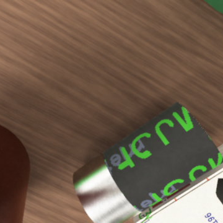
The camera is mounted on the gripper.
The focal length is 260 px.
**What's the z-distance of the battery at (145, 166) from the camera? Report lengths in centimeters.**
11.0 cm.

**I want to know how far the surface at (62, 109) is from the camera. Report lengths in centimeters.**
13.1 cm.

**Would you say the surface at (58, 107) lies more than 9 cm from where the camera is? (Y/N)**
Y.

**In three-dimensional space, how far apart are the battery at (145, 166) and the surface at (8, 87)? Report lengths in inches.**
3.0 in.

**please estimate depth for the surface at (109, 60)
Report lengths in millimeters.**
126 mm.

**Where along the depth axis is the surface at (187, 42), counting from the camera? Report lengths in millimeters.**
127 mm.

